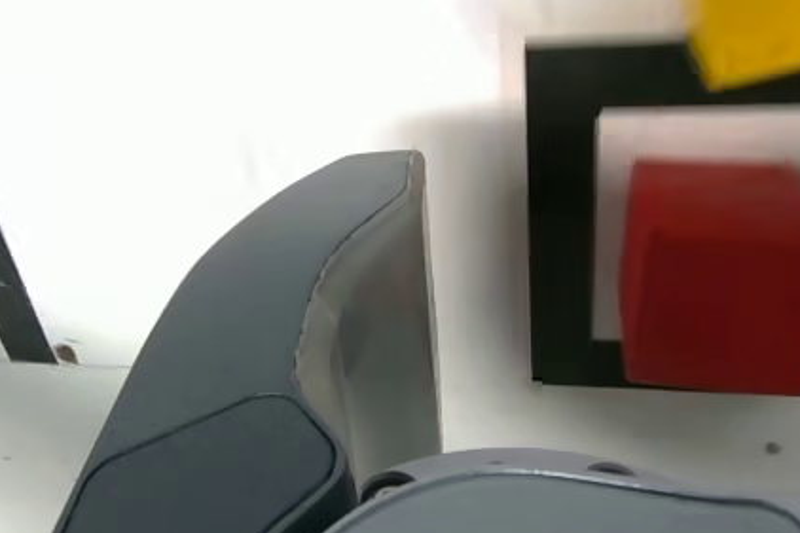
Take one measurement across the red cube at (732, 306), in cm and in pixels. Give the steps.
True size ~ 5.6 cm
Opposite edges: (731, 390), (736, 161)
Size in the image = sqrt((736 - 731)**2 + (390 - 161)**2) = 229 px
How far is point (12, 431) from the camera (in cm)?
29.0
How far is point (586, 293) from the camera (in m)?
0.211
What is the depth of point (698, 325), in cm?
16.4
